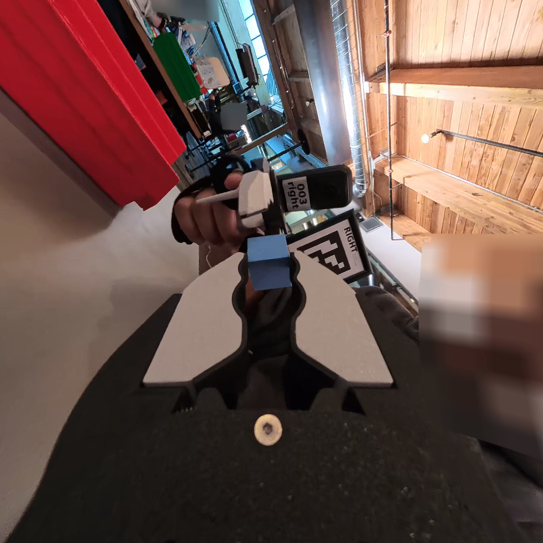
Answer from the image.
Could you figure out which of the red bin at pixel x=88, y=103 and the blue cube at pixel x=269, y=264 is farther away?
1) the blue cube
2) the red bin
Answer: 2)
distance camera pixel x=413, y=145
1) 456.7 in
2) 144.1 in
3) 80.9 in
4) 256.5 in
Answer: 2)
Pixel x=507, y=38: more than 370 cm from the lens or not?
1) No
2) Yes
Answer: 1)
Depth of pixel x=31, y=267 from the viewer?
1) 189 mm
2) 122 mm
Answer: 1)
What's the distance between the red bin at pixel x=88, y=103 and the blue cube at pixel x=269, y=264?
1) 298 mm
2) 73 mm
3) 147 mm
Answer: 1)
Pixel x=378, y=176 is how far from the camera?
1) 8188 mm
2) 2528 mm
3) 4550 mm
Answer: 3)
